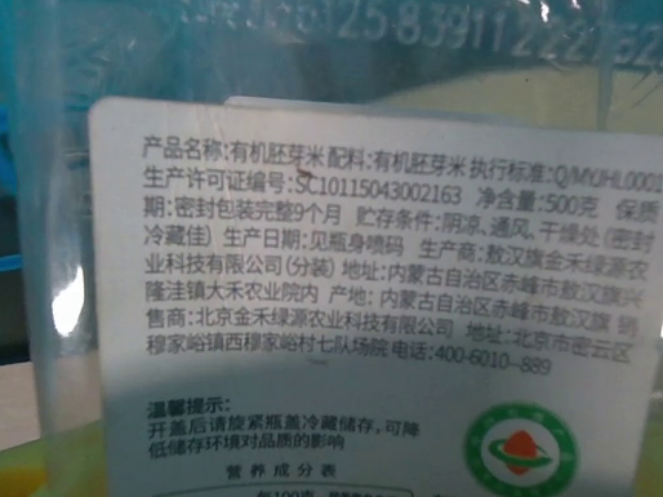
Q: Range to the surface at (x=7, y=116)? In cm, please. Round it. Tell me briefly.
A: The surface at (x=7, y=116) appears at a camera distance of 32 centimeters.
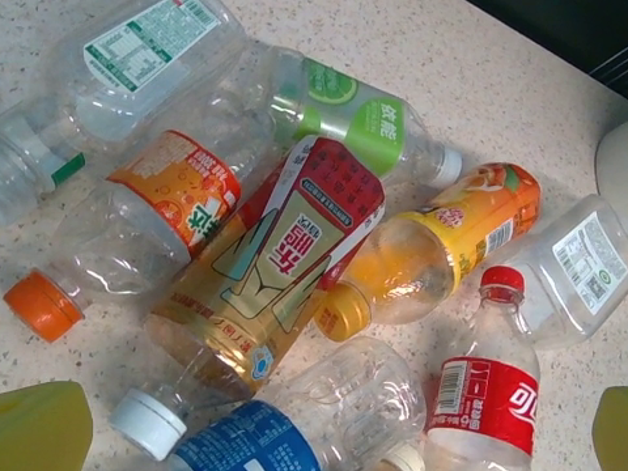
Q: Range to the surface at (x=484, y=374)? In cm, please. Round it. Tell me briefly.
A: The surface at (x=484, y=374) appears at a camera distance of 30 centimeters.
